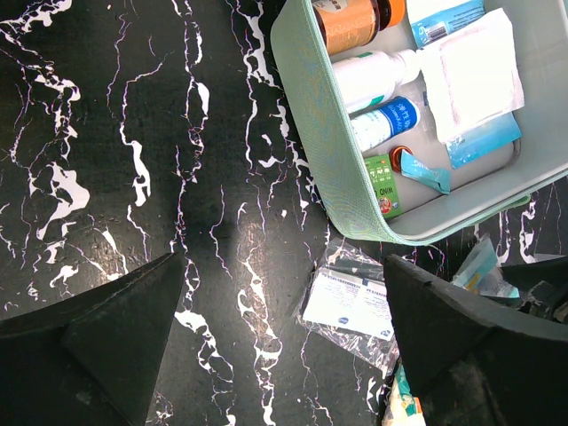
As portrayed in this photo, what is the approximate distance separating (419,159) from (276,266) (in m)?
0.179

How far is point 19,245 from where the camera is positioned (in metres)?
0.254

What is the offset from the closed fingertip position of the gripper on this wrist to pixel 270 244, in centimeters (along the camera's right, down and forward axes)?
(-1.2, 0.6, 16.3)

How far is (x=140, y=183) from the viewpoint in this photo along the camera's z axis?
0.279 m

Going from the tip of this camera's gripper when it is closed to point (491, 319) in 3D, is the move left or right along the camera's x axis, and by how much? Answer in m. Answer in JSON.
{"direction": "right", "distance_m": 0.049}

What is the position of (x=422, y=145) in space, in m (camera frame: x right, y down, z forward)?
(0.138, -0.072, 0.347)

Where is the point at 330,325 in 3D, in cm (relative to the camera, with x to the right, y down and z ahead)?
(4.3, 10.4, 32.8)

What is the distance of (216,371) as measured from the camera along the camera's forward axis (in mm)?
299

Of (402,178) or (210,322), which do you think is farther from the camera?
(402,178)

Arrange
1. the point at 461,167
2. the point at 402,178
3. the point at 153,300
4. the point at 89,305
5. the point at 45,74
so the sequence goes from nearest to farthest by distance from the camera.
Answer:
the point at 89,305 → the point at 153,300 → the point at 45,74 → the point at 402,178 → the point at 461,167

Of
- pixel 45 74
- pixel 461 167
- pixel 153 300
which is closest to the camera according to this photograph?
pixel 153 300

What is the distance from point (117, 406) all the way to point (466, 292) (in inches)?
4.04

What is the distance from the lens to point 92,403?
81 mm

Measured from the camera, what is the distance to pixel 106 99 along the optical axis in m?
0.270

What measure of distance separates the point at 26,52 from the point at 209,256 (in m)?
0.205

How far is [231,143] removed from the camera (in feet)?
0.985

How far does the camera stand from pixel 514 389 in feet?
0.212

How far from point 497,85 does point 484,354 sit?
0.360m

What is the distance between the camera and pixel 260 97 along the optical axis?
1.008ft

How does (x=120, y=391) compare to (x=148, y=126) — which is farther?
(x=148, y=126)

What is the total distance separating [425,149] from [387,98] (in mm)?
78

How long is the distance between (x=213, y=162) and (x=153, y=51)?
0.101 metres

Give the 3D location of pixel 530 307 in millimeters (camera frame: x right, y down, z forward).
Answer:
(182, 68, 254)

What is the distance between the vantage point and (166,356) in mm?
286

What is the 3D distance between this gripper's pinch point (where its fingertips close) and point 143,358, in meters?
0.064

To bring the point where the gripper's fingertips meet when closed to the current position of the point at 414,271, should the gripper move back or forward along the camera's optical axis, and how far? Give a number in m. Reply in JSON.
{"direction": "back", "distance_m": 0.031}
